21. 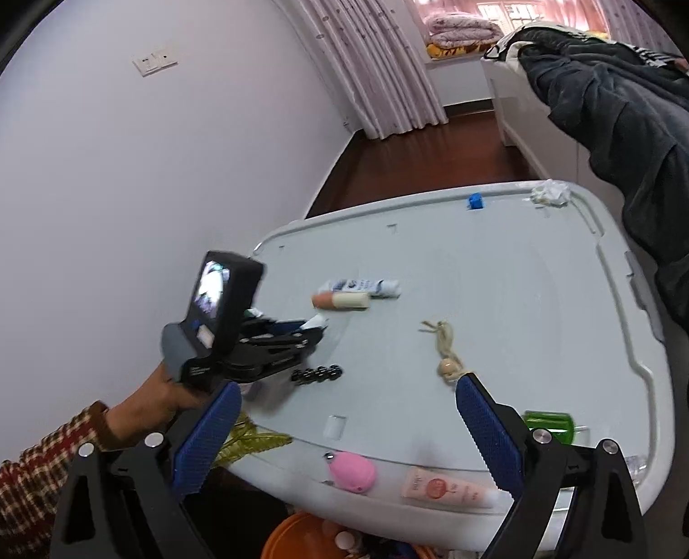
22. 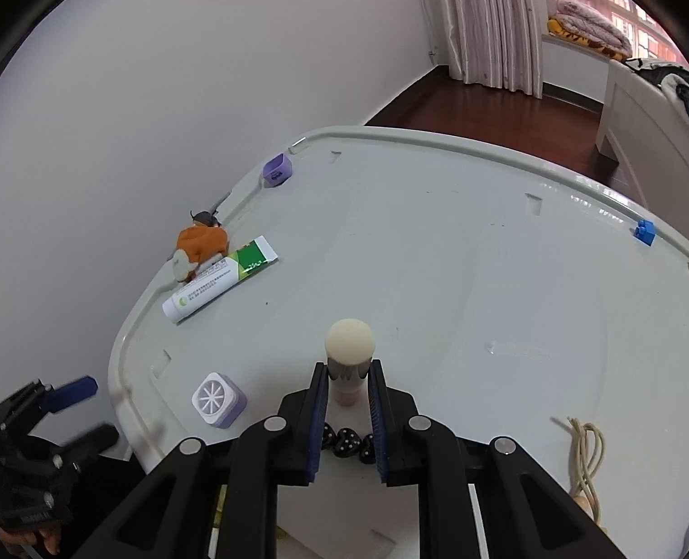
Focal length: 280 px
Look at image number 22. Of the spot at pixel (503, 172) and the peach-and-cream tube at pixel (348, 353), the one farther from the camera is the spot at pixel (503, 172).
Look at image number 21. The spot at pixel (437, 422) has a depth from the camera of 202 mm.
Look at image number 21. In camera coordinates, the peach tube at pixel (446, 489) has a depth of 153 mm.
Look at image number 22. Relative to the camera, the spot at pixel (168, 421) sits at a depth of 169 mm.
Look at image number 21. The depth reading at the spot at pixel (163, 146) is 600 mm.
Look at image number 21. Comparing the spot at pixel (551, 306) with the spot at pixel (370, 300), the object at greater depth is the spot at pixel (370, 300).
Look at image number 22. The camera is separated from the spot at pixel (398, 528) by 101 mm.
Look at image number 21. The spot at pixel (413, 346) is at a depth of 266 mm.
